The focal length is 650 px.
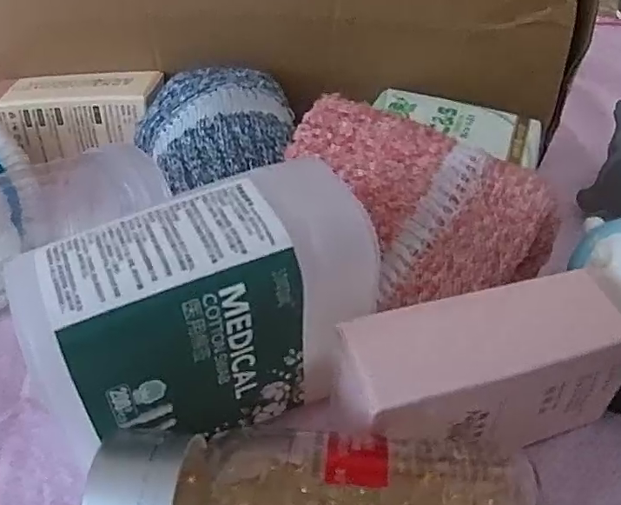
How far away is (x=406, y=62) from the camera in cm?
25.3

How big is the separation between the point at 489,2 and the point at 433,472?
0.605 ft

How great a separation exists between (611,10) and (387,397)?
0.510 metres

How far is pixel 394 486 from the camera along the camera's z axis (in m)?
0.117

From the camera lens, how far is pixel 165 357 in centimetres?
13.8

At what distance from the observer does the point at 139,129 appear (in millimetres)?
242

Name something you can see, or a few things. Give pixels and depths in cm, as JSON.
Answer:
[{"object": "pink knit roll", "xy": [424, 192], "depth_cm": 18.7}, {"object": "blue knit roll", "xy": [216, 122], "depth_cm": 22.8}, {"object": "open cardboard box", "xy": [242, 1], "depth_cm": 23.9}, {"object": "cotton swab tub", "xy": [190, 314], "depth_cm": 13.5}]

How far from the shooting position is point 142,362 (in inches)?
5.36

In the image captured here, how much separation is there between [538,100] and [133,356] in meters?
0.204

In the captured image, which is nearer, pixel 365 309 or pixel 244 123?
pixel 365 309

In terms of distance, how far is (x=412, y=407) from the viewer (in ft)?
0.462

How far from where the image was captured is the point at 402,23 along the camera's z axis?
241 millimetres

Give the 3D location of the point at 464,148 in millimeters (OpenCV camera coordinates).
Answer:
(47, -33, 195)

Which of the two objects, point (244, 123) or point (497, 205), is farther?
point (244, 123)

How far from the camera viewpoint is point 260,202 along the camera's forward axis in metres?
0.152

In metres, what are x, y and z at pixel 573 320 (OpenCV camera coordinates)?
(0.069, 0.016, 0.160)

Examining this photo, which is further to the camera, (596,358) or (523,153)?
(523,153)

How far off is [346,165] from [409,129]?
0.023 metres
